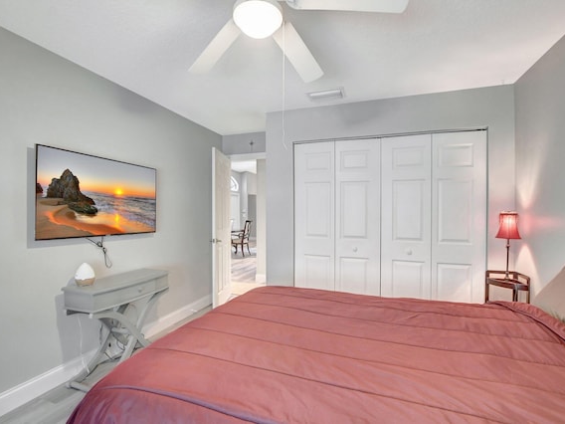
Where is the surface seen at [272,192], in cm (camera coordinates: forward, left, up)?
(345, 13, 23)

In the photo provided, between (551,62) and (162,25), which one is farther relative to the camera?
(551,62)

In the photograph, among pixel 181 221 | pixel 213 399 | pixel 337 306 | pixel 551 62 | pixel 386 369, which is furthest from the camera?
pixel 181 221

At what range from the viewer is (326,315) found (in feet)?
5.35

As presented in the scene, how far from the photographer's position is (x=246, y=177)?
35.0ft

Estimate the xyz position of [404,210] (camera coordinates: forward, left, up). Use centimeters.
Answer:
(306, -126, 2)

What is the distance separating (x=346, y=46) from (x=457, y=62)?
0.97 meters

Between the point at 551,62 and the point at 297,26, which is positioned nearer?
the point at 297,26

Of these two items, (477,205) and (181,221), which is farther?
(181,221)

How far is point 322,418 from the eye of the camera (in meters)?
0.82

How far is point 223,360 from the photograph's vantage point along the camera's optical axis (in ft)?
3.61

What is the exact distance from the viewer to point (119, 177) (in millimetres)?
2664

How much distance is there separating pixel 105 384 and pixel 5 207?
1613 mm

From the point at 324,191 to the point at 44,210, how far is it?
101 inches

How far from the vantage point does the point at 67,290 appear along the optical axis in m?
2.08

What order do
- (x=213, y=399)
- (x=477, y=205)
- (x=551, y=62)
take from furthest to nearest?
(x=477, y=205) → (x=551, y=62) → (x=213, y=399)

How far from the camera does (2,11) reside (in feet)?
5.52

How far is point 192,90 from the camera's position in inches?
110

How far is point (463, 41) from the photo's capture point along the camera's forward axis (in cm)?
208

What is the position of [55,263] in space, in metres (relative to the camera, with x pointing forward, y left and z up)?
(2.15, 1.74, -0.39)

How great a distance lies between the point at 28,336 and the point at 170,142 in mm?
2239

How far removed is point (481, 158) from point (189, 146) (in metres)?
3.25

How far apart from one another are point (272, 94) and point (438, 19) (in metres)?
1.54
